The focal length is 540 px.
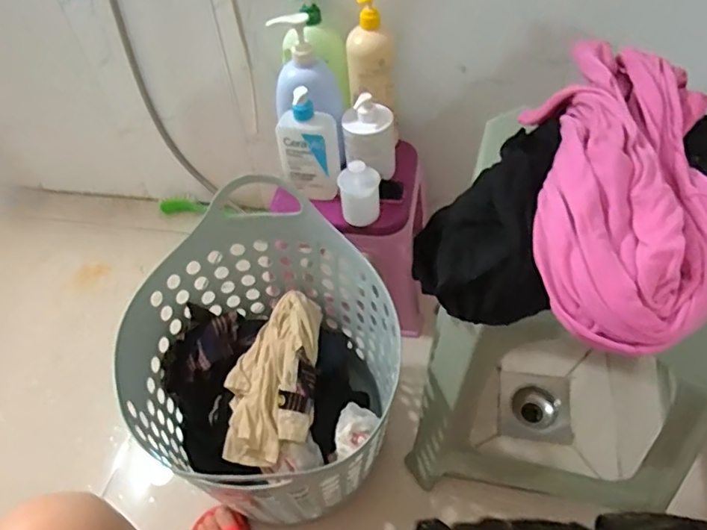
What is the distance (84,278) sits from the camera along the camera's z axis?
1269mm

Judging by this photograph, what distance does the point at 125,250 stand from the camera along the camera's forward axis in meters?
1.291

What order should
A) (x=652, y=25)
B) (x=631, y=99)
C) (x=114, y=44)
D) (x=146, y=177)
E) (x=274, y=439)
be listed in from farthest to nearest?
(x=146, y=177) > (x=114, y=44) > (x=652, y=25) > (x=274, y=439) > (x=631, y=99)

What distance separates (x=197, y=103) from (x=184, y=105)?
0.099ft

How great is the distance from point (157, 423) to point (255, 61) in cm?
65.6

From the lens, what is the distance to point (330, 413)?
900mm

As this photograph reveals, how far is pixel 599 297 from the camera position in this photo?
0.403 meters

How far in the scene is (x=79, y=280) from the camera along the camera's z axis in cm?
126.4

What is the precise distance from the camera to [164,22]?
99.0 cm

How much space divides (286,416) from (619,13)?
82.0 centimetres

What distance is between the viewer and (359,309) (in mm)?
877

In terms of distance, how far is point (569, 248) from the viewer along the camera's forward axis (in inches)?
16.51

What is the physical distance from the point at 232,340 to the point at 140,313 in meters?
0.143

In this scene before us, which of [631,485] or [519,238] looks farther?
[631,485]

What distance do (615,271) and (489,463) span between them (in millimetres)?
512

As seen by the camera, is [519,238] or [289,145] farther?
[289,145]

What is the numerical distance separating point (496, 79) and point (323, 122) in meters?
0.353

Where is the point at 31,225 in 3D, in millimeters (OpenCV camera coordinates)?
(-756, -92, 1274)

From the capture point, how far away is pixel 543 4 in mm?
874

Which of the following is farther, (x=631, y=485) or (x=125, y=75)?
(x=125, y=75)

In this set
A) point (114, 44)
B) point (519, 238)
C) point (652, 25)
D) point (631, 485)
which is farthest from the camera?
point (114, 44)

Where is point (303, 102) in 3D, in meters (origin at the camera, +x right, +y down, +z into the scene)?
(-0.073, -0.240, 0.800)

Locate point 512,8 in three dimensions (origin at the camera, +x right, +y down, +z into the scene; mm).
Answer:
(258, -417, 881)
